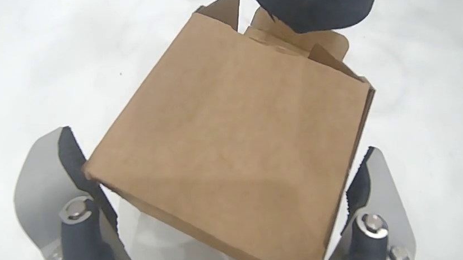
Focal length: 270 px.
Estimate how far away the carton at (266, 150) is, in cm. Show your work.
Actual size ≈ 8.1 cm
Endpoints: (148, 74), (340, 198)
Apparent size = √((340 − 148)² + (198 − 74)²) = 229 px
Distance = focal length × actual size / apparent size = 270 × 8.1 / 229 = 9.6 cm
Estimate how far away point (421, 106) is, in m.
0.204
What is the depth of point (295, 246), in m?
0.080
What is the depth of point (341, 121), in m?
0.100
